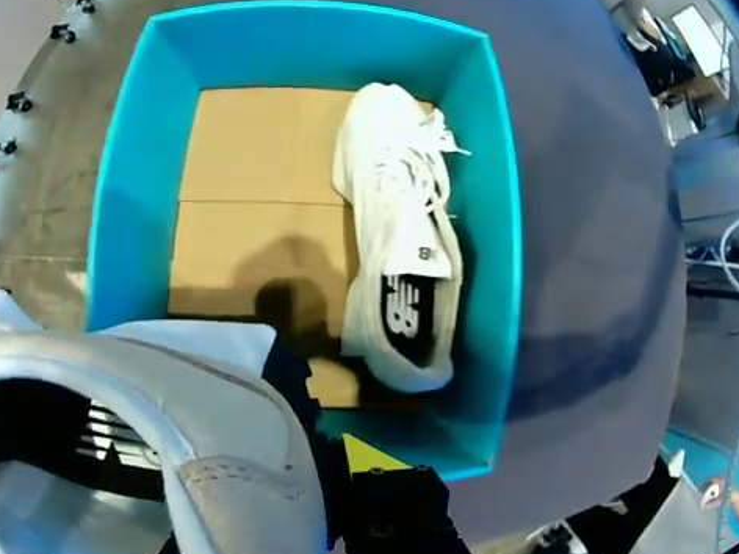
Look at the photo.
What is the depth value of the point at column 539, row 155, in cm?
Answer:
39.7 cm
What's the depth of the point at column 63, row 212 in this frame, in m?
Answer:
0.628 m
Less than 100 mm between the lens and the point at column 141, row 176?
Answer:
nope
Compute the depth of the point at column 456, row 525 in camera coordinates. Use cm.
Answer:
35.3 cm
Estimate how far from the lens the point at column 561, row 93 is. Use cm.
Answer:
42.0 cm
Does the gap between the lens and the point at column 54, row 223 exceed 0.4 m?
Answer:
yep
